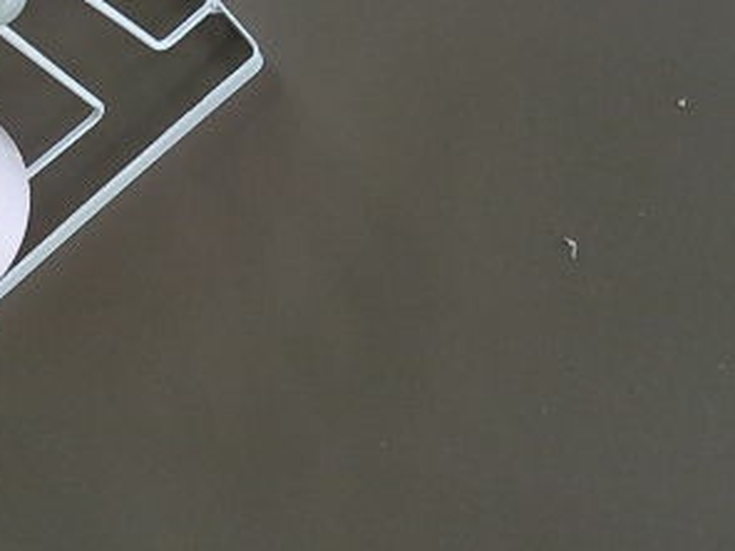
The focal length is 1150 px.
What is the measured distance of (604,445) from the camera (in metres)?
0.408

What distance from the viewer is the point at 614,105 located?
1.368ft

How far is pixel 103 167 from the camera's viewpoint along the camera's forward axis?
41.8cm

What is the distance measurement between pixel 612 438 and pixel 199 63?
0.197 meters

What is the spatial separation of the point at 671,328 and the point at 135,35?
218 mm

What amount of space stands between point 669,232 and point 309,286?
12.6 cm

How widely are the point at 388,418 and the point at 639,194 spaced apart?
0.117 meters

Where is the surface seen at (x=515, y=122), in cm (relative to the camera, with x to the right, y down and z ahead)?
(5.2, -5.5, 41.7)

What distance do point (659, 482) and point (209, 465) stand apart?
0.154m

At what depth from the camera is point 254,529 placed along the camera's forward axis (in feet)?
1.342

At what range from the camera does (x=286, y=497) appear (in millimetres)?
410

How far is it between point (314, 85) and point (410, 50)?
3.7cm

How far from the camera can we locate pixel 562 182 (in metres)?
0.415

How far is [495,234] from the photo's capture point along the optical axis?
1.360 ft

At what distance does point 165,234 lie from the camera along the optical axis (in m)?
0.417

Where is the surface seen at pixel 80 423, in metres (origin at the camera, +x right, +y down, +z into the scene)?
(-0.104, 0.054, 0.413)

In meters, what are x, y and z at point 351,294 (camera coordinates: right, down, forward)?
(-0.006, 0.007, 0.414)

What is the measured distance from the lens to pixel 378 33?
421mm
